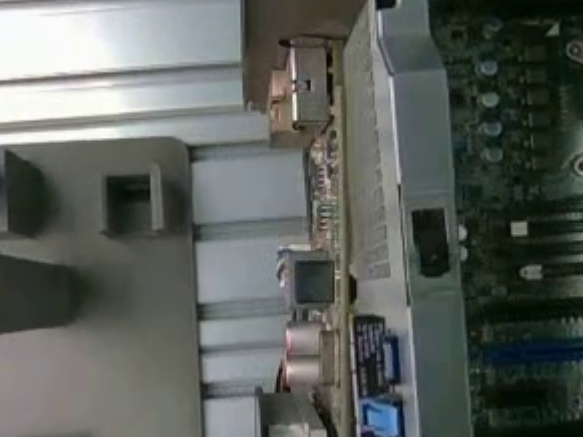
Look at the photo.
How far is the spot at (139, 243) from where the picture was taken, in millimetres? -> around 393mm
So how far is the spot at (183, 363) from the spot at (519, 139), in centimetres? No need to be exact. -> around 20cm
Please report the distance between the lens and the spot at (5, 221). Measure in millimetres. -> around 351mm
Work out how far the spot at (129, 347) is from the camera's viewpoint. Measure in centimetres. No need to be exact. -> around 39cm
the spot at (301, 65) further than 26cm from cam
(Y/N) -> N
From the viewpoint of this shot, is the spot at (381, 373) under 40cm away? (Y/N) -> Y
